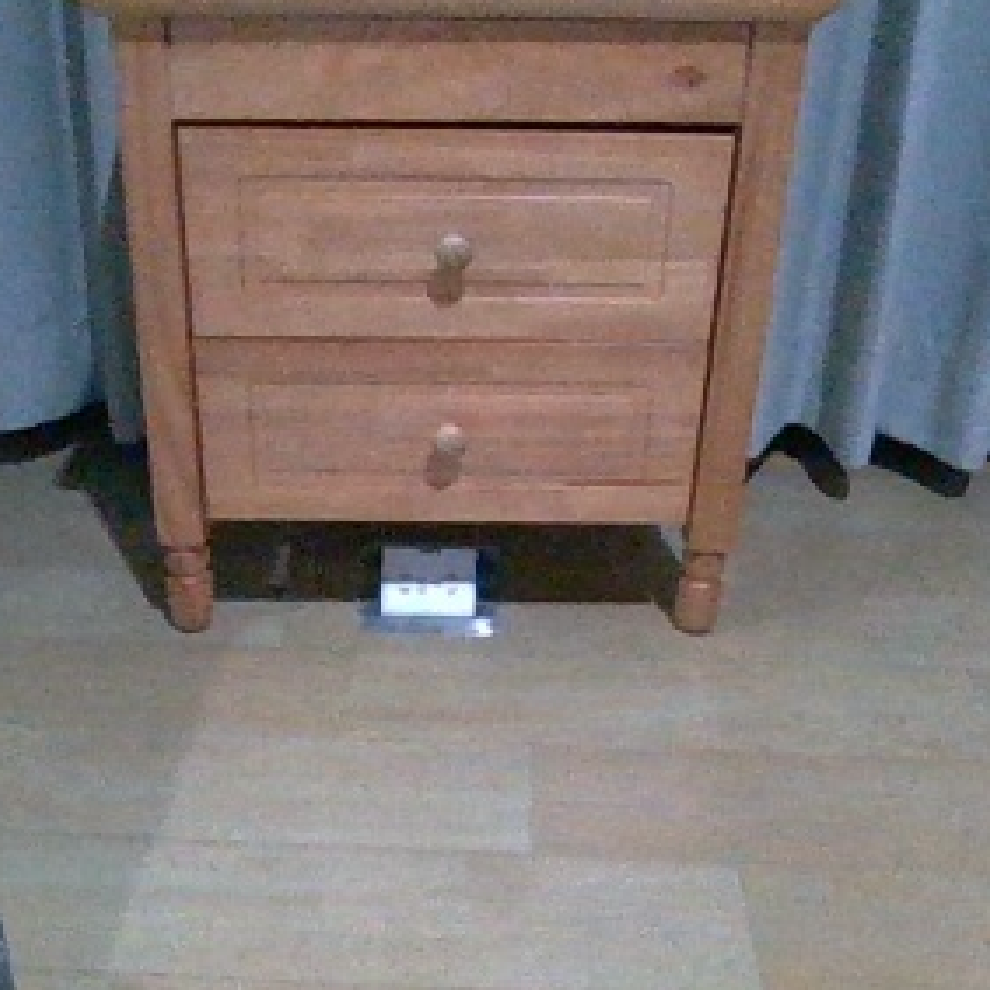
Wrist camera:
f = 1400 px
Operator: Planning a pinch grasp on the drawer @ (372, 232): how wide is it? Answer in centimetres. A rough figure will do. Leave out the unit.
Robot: 14
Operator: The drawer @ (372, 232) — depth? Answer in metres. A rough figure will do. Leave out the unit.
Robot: 0.97
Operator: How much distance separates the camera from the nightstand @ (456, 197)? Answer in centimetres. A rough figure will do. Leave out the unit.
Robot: 96
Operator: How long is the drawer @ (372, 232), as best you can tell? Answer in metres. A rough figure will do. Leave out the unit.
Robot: 0.37
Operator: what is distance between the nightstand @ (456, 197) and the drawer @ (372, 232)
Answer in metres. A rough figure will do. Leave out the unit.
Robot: 0.06
